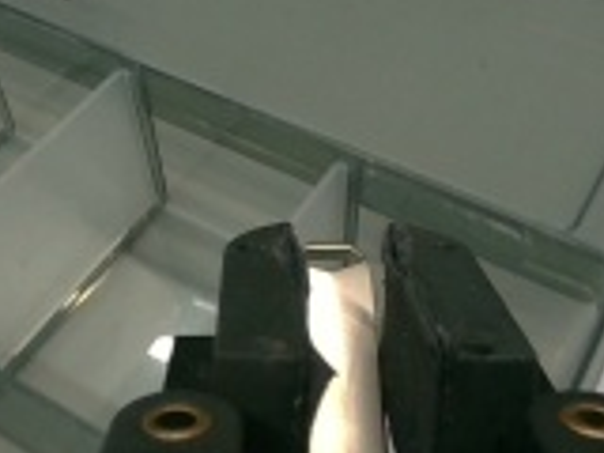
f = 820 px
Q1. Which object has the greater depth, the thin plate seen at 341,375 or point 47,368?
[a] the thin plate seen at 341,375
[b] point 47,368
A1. [b] point 47,368

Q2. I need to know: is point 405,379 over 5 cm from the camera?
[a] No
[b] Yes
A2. [b] Yes

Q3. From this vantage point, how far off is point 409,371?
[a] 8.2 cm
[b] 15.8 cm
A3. [a] 8.2 cm

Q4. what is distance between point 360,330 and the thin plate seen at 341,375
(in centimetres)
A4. 0.6 cm

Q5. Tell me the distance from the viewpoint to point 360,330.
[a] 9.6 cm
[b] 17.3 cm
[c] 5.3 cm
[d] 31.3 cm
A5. [a] 9.6 cm

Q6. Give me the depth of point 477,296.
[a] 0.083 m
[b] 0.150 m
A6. [a] 0.083 m

